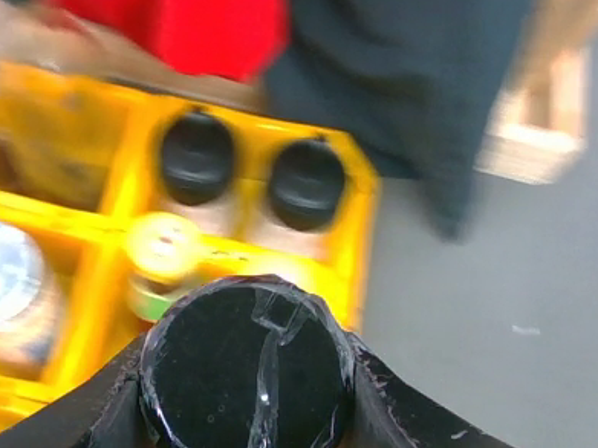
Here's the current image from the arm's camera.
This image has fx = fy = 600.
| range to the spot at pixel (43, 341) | 34.8 cm |
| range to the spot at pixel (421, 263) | 51.9 cm |
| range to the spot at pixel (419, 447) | 7.9 cm |
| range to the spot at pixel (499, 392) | 47.7 cm |
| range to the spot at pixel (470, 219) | 54.8 cm |
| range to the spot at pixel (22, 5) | 27.5 cm |
